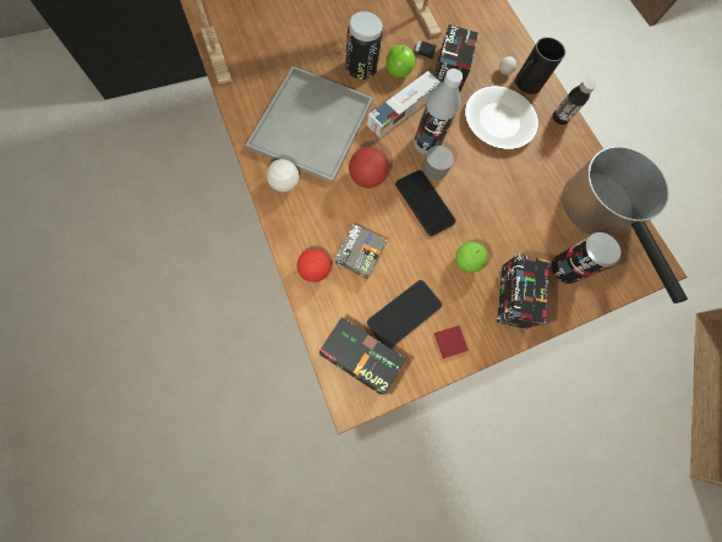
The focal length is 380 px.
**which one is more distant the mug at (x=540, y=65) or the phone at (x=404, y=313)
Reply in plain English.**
Of the mug at (x=540, y=65) and the phone at (x=404, y=313), the more remote from the camera is the mug.

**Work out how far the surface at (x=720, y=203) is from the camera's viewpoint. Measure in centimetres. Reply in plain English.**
The surface at (x=720, y=203) appears at a camera distance of 180 cm.

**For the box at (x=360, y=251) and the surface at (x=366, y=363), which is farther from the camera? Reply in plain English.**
In terms of distance to the camera, between the box at (x=360, y=251) and the surface at (x=366, y=363) the larger belongs to the box at (x=360, y=251).

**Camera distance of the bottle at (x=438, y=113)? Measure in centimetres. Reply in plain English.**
The camera is separated from the bottle at (x=438, y=113) by 73 cm.

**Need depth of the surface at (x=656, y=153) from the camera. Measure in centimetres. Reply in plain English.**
The surface at (x=656, y=153) has a depth from the camera of 186 cm.

